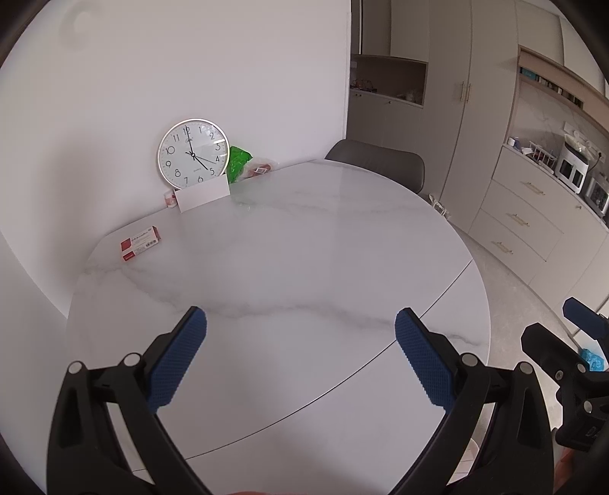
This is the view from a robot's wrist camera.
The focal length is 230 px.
> distance from the surface at x=312, y=283 to the surface at x=145, y=173?
[A] 67.5 centimeters
[B] 110.9 centimeters
[A]
> What distance is there between the surface at x=341, y=309 and the surface at x=160, y=168?
[A] 71.4 centimeters
[B] 42.2 centimeters
[A]
> Which one's nearer, the surface at x=160, y=168 or the surface at x=219, y=267?
[A] the surface at x=160, y=168
[B] the surface at x=219, y=267
[B]
> Is it the surface at x=354, y=65 or the surface at x=341, y=309 that's farther from the camera?
[A] the surface at x=354, y=65
[B] the surface at x=341, y=309
[A]
> does the camera sit more than 30 centimeters from the surface at x=312, y=283
[A] Yes
[B] No
[A]
